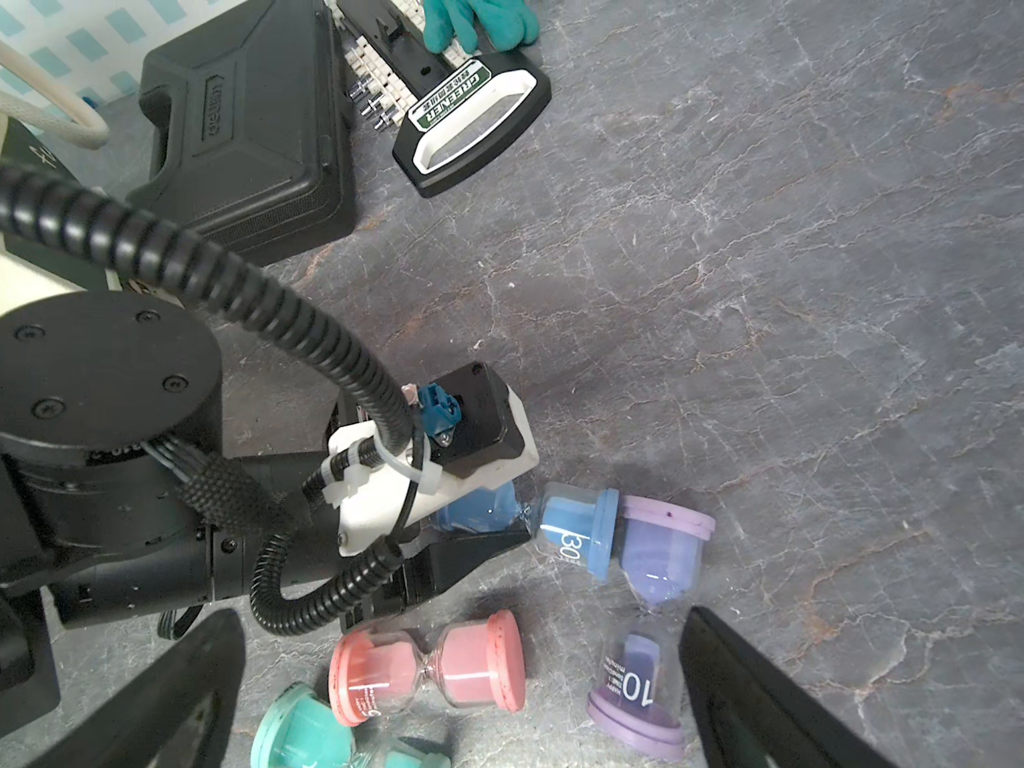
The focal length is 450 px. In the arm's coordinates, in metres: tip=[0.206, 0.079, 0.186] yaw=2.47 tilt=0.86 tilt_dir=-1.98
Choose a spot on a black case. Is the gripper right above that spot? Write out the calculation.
Black case: pixel (241, 101)
Where the gripper would land: (559, 597)
Gap right in the image ≈ -0.226 m
Gap up in the image ≈ 0.347 m
Image right, in the arm's axes = (cos(yaw), sin(yaw)) = (cos(2.47), sin(2.47)) = (-0.783, 0.622)
Image up, in the arm's axes = (-sin(yaw), cos(yaw)) = (-0.622, -0.783)
Move = gap right · image right + gap up · image up = -0.226 · (-0.783, 0.622) + 0.347 · (-0.622, -0.783) = (-0.039, -0.412) m
Goal = tip + move = (0.206, 0.079) + (-0.039, -0.412) = (0.167, -0.333) m
Distance to move = √((-0.039)² + (-0.412)²) = 0.414 m
Lined up (within 0.02 m)? 0.414 ≥ 0.02, so no
